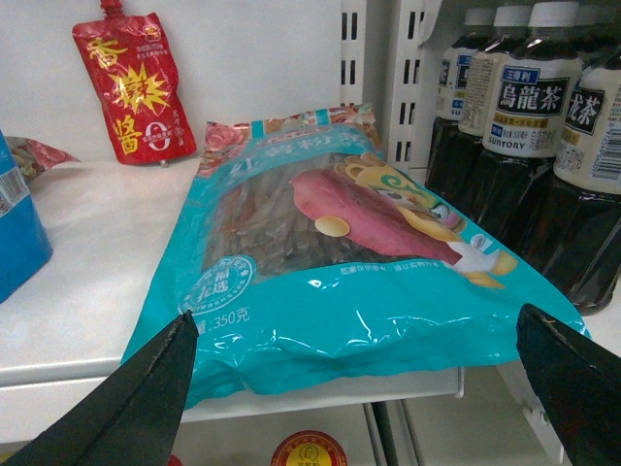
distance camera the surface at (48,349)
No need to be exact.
Relative to the camera, the surface at (48,349) sits at a depth of 9 in.
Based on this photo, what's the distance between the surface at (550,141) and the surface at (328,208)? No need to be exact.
The 3D distance between the surface at (550,141) and the surface at (328,208) comes to 8 in.
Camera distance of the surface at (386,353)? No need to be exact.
The camera sees the surface at (386,353) at a depth of 7 in.
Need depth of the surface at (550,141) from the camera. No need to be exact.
By my estimate, the surface at (550,141) is 12 in from the camera.
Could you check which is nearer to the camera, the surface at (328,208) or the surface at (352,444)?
For the surface at (328,208) versus the surface at (352,444), closer to the camera is the surface at (328,208).
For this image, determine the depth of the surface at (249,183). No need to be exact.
From the viewpoint of this photo, the surface at (249,183) is 12 in away.
